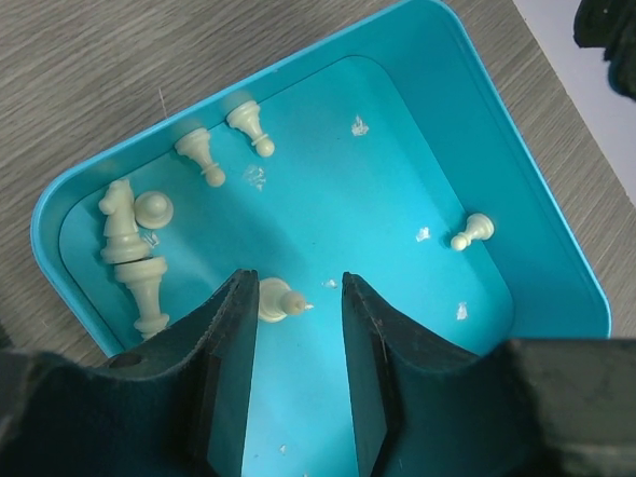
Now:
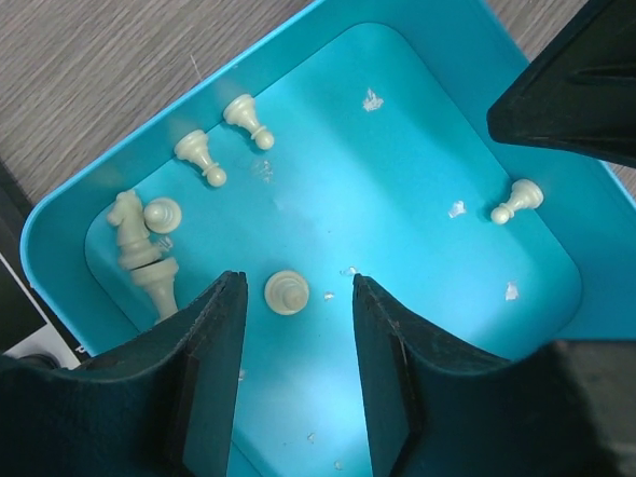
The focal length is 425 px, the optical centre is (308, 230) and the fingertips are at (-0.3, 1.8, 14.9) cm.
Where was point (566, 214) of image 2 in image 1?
[509, 247]
